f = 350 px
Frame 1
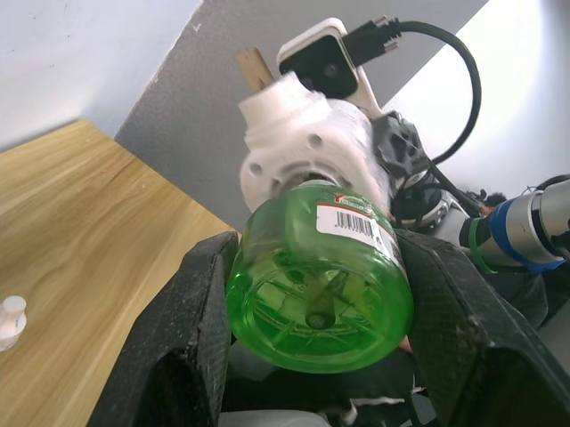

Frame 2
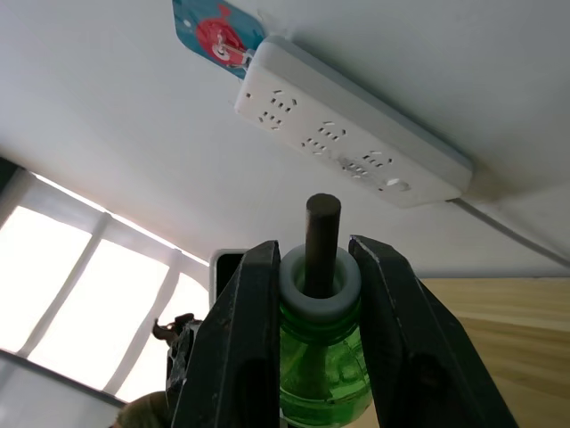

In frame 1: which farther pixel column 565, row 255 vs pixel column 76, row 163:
Pixel column 76, row 163
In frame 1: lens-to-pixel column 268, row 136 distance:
5.1 in
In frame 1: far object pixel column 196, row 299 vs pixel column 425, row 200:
Pixel column 425, row 200
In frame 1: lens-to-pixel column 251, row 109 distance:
5.0 in
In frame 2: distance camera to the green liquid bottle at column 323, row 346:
3.3 in
